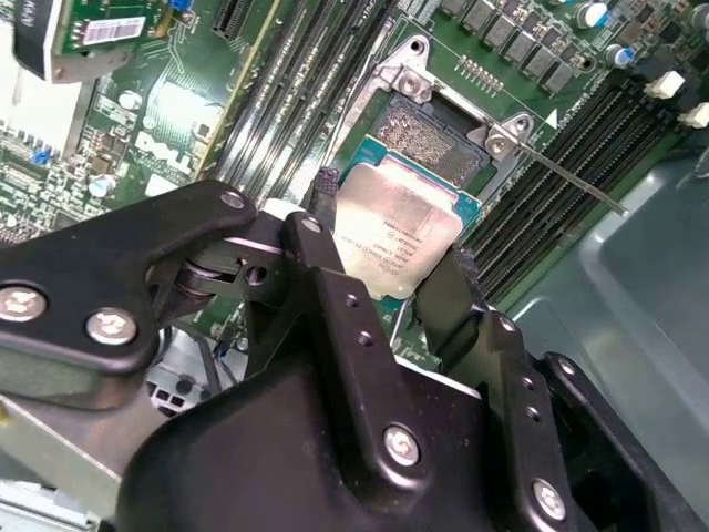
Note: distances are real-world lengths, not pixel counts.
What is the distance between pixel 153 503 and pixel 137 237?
47 mm

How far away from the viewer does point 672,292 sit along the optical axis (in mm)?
165

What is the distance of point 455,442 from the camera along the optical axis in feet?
0.252

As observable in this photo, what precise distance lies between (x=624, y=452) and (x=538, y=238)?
139 millimetres

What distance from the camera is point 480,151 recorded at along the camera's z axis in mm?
192

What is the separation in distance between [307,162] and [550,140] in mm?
108

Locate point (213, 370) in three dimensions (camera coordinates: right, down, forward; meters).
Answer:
(-0.073, 0.056, 0.230)

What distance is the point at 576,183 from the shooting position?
0.646ft

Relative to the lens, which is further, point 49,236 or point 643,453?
point 643,453

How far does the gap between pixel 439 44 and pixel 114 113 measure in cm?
14.2

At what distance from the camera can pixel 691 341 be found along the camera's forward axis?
150 millimetres

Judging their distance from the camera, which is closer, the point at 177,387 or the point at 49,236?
the point at 49,236

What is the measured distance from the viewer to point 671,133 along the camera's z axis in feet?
0.609

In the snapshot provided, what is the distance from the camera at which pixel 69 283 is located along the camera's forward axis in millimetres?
63

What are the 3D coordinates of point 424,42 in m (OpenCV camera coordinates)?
(0.028, -0.087, 0.173)

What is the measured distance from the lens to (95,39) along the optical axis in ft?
0.414

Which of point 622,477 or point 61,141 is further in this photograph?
point 61,141
